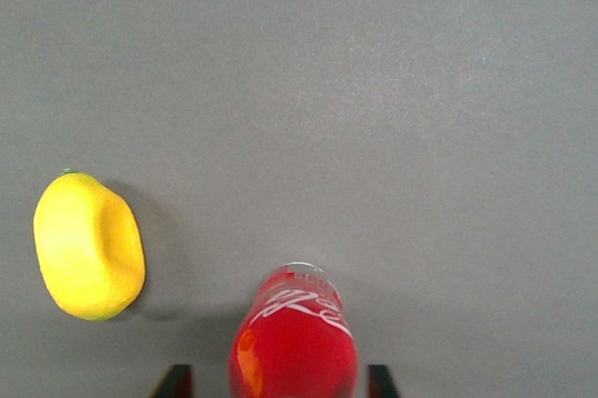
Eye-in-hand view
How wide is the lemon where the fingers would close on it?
Somewhere near 53 mm.
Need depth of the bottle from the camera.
About 132 mm.
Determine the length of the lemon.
Around 81 mm long.
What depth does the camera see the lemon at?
The camera is 221 mm from the lemon.
